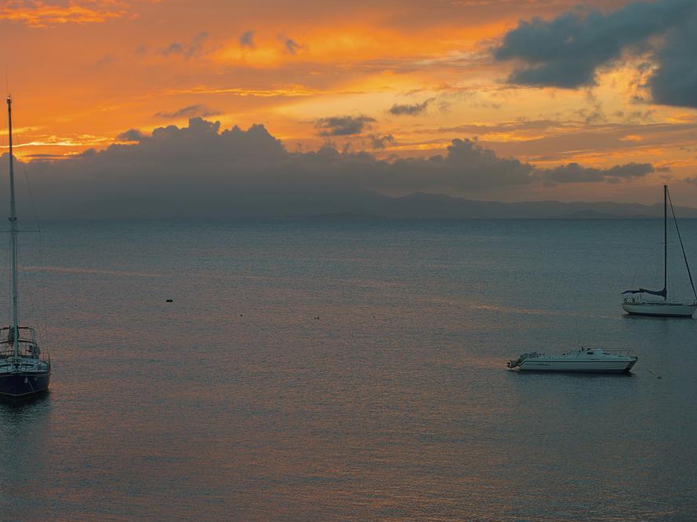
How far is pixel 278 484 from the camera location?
154ft

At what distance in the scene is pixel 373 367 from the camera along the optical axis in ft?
263

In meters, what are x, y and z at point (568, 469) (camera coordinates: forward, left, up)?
(50.13, -12.63, -12.02)

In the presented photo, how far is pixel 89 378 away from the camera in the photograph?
74.3m

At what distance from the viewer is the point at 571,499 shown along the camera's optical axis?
45.2m

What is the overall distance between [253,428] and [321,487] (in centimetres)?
1264

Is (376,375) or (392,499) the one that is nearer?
(392,499)

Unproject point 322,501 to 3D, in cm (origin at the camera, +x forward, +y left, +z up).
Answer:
(4476, 137, -1246)

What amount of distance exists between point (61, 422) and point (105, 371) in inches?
717

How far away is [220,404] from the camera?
65060 millimetres

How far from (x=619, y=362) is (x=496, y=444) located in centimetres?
2674

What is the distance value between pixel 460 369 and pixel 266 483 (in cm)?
3538

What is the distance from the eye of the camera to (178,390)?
7001 cm

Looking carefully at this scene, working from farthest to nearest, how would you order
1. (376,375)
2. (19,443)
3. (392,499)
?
(376,375) → (19,443) → (392,499)

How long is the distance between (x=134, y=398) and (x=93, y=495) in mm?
21635

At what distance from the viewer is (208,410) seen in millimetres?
63172

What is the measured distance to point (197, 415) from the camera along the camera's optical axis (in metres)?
61.8

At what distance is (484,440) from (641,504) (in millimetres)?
13165

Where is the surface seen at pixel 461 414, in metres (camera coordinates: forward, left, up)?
(62.47, -8.10, -11.10)

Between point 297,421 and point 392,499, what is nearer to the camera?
point 392,499

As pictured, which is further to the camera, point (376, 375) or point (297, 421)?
point (376, 375)

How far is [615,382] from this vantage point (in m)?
74.9

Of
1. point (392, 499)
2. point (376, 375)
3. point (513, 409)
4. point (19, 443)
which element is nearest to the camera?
point (392, 499)
